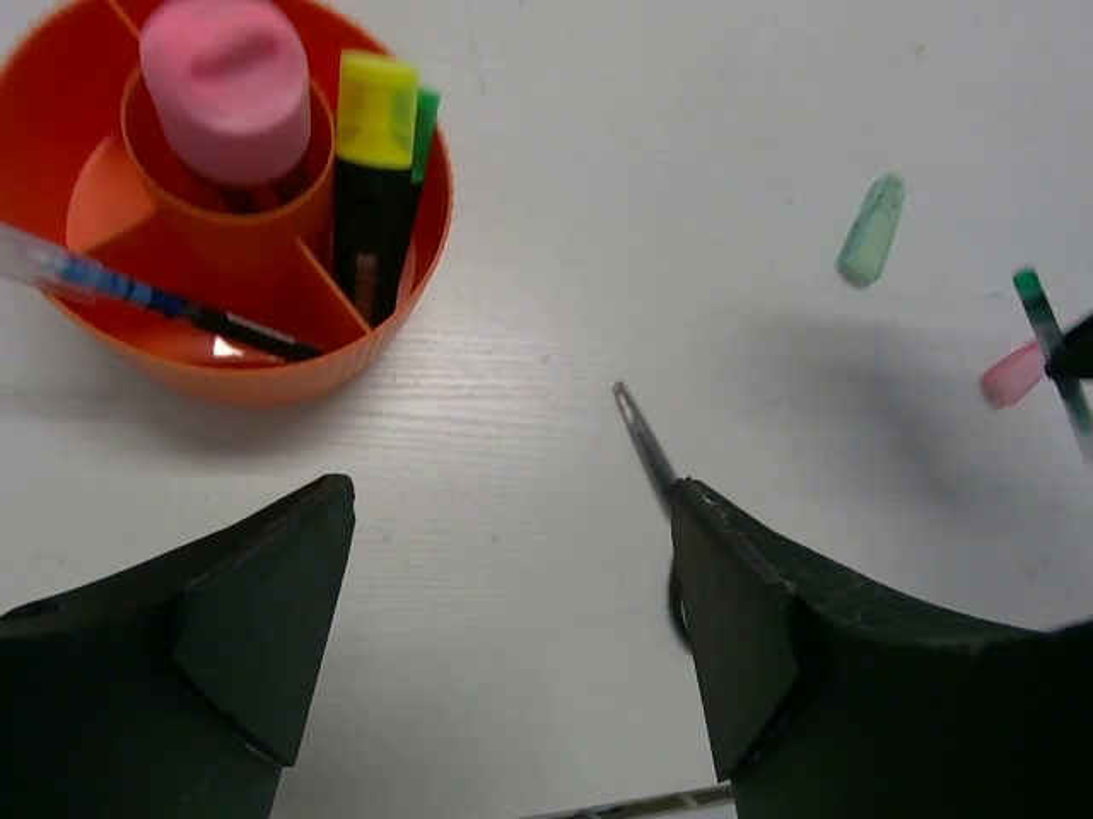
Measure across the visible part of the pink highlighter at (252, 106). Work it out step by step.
Real size ~ 3.9 cm
Opposite edges: (156, 106), (309, 106)
Size in the image = 309 - 156 = 153 px
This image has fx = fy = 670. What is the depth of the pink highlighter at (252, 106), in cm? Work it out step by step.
Depth = focal length * real size / size in the image = 670 * 3.9 / 153 = 17.1 cm
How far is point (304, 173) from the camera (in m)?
0.214
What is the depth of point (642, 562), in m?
0.358
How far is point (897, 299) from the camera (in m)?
0.444
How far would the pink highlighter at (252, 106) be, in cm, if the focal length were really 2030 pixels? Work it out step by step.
Depth = focal length * real size / size in the image = 2030 * 3.9 / 153 = 51.7 cm
